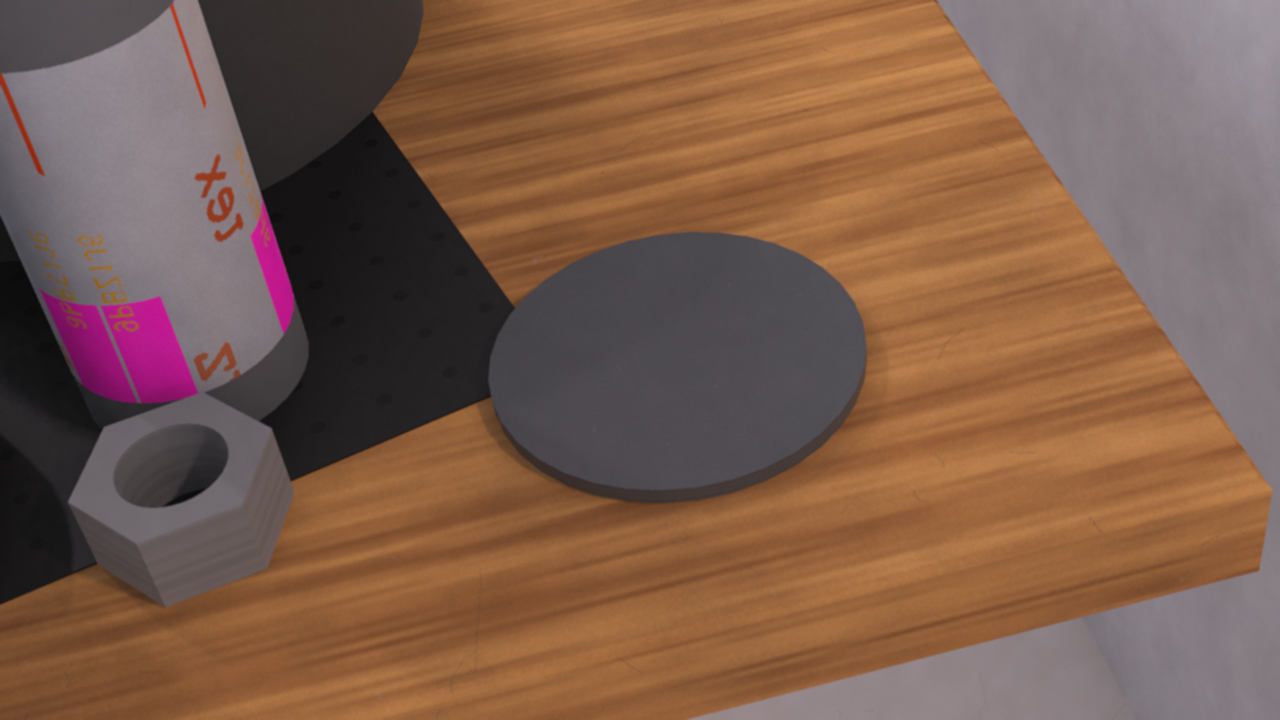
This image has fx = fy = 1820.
Distance from the nut at x=169, y=470 to the coaster at x=678, y=367 (cm)? Reply in plain English.
=> Around 11.5 cm.
I want to know how far the coaster at x=678, y=367 is from the camera. Give it in cm. Reply in plain English.
=> I'd say 41.3 cm.
Find the depth of the surface at x=55, y=367. Give it in cm. Reply in plain English.
=> It's about 44.6 cm away.
Which one is closer up, the surface at x=297, y=217 or the surface at x=82, y=197? Reply in plain English.
=> The surface at x=82, y=197 is the nearer one.
From where this photo was taken, how far away is the nut at x=169, y=470 (cm)? Reply in plain English.
=> Maybe 40.2 cm.
Looking at this photo, what's the depth of the surface at x=178, y=193 (cm)? Reply in plain English.
=> The surface at x=178, y=193 sits about 37.9 cm away.
Work out how far the surface at x=25, y=160 is from the camera's viewpoint. Give it in cm. Reply in plain English.
=> Close to 36.5 cm.
